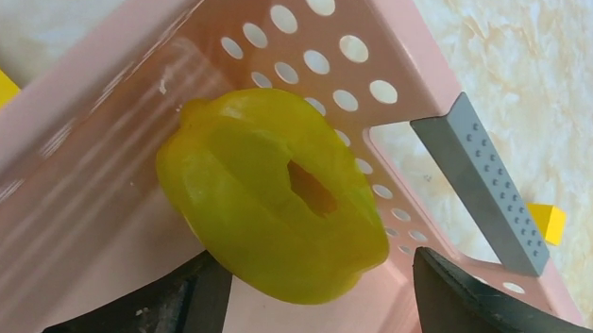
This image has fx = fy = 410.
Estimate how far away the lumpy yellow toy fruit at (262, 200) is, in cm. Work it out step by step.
True span ≈ 5.1 cm
Edge pixels: (205, 246), (340, 140)
Apparent span = √((340 - 205)² + (246 - 140)²) = 172 px
Depth = focal length × true span / apparent span = 410 × 5.1 / 172 = 12.2 cm
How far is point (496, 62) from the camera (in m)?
0.267
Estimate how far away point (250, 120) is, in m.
0.107
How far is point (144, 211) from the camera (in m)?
0.145
